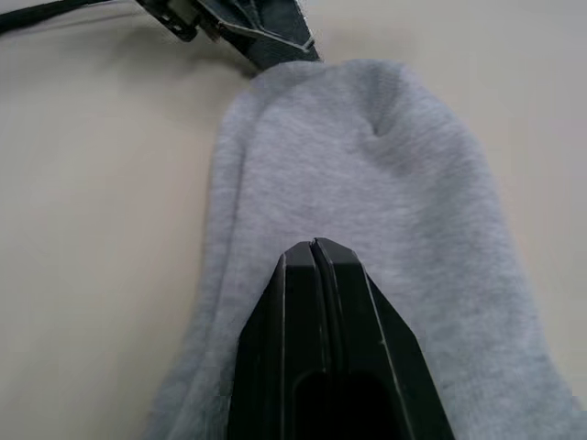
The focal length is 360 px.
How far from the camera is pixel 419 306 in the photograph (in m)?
0.087

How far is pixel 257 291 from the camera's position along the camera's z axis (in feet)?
0.279

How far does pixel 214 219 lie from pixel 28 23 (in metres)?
0.214

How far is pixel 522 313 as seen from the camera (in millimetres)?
80

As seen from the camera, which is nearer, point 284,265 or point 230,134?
point 284,265

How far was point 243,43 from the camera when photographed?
169 mm

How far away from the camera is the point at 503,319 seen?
79 millimetres

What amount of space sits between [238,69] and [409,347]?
0.164 metres

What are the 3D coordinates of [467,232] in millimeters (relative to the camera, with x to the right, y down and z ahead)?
(45, 4, 93)

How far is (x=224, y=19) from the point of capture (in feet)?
0.474

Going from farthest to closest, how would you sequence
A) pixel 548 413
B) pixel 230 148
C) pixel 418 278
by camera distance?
pixel 230 148, pixel 418 278, pixel 548 413

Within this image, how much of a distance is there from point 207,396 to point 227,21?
0.136 metres

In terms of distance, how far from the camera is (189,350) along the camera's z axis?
8.2 centimetres

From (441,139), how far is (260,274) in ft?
0.228

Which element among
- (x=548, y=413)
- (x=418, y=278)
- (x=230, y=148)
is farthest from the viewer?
(x=230, y=148)

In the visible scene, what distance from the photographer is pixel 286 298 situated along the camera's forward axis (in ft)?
0.215

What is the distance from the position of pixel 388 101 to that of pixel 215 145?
0.064 metres

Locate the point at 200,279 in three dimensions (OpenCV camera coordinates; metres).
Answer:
(-0.026, 0.018, 0.101)

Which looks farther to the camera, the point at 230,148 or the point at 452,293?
the point at 230,148

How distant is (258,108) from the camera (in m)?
0.136

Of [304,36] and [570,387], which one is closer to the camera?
[570,387]

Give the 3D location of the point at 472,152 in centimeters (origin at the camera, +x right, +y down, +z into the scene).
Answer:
(5.3, -1.8, 10.6)
